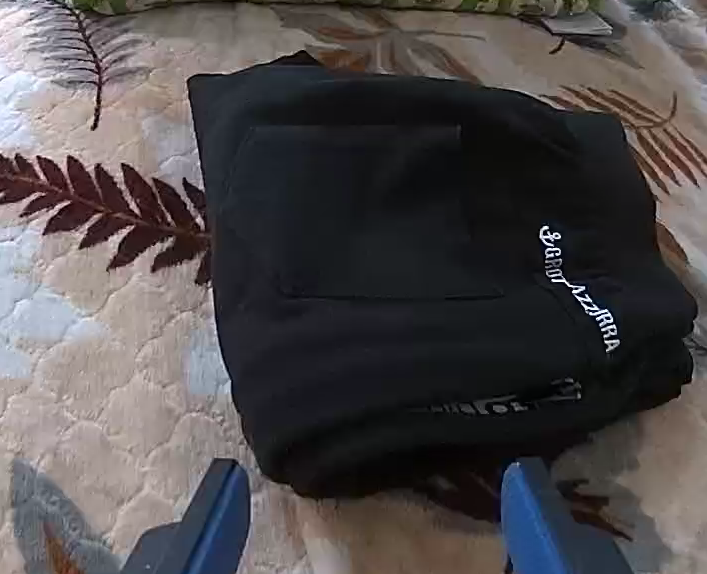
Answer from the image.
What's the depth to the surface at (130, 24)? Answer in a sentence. From the look of it, the surface at (130, 24) is 0.361 m from the camera.
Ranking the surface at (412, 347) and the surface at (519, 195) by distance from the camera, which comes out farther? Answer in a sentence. Seen from the camera, of the surface at (412, 347) and the surface at (519, 195) the further one is the surface at (519, 195).
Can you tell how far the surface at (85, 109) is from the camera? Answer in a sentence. Seen from the camera, the surface at (85, 109) lies at a depth of 0.301 m.
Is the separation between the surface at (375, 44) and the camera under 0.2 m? No
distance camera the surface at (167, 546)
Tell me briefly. The surface at (167, 546) is at a depth of 0.089 m.
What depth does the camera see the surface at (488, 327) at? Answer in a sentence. The distance between the lens and the surface at (488, 327) is 0.207 m.
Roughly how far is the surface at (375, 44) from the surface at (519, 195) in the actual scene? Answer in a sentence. The estimated distance from the surface at (519, 195) to the surface at (375, 44) is 0.181 m.
